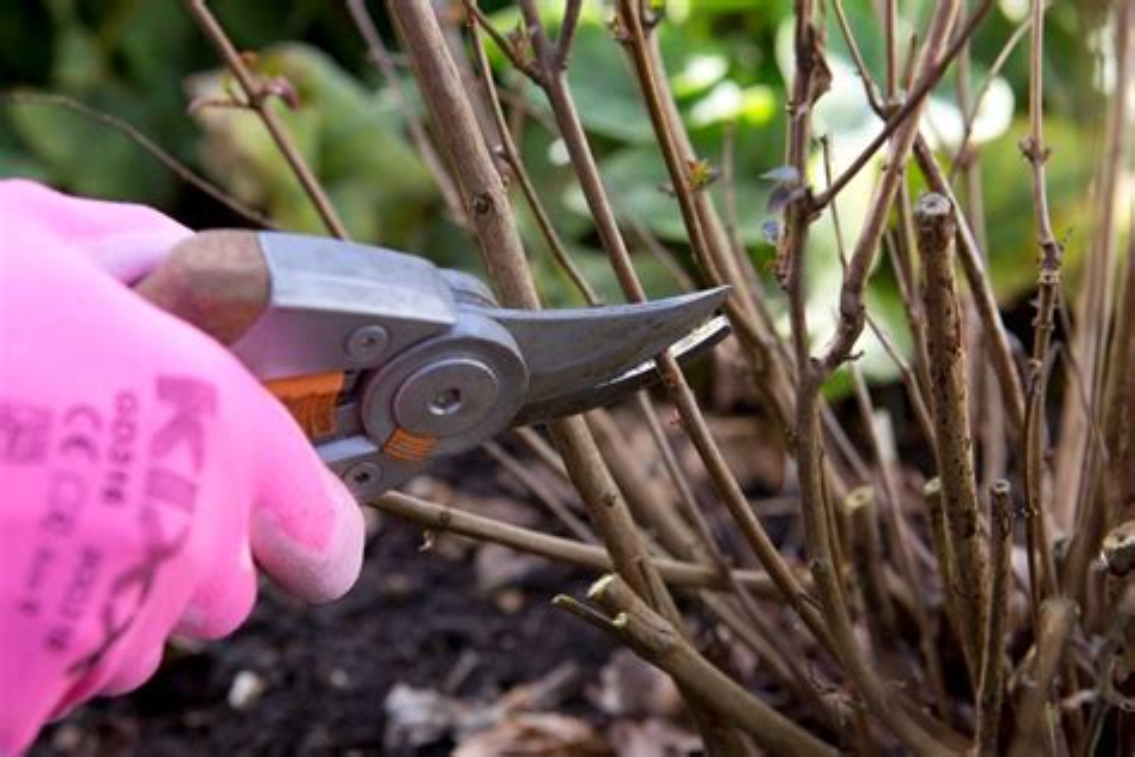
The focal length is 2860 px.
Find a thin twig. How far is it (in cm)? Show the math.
Pixel: (954, 420)
Endpoints: (930, 195), (973, 679)
Size in the image = sqrt((973 - 930)^2 + (679 - 195)^2) = 486 px
Real size: about 13.2 cm
Depth = focal length * real size / size in the image = 2860 * 13.2 / 486 = 77.7 cm
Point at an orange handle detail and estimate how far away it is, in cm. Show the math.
Pixel: (310, 401)
Endpoints: (264, 382), (334, 415)
Size in the image = sqrt((334 - 264)^2 + (415 - 382)^2) = 77 px
Real size: about 1.9 cm
Depth = focal length * real size / size in the image = 2860 * 1.9 / 77 = 70.6 cm
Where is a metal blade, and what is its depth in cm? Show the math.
Pixel: (599, 341)
Endpoints: (525, 362), (724, 300)
Size in the image = sqrt((724 - 525)^2 + (362 - 300)^2) = 208 px
Real size: about 5.3 cm
Depth = focal length * real size / size in the image = 2860 * 5.3 / 208 = 72.9 cm
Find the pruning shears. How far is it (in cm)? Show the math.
Pixel: (410, 346)
Endpoints: (137, 288), (717, 341)
Size in the image = sqrt((717 - 137)^2 + (341 - 288)^2) = 582 px
Real size: about 14.2 cm
Depth = focal length * real size / size in the image = 2860 * 14.2 / 582 = 69.8 cm
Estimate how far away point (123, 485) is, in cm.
63.4
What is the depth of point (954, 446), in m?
0.790
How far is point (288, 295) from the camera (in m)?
0.663
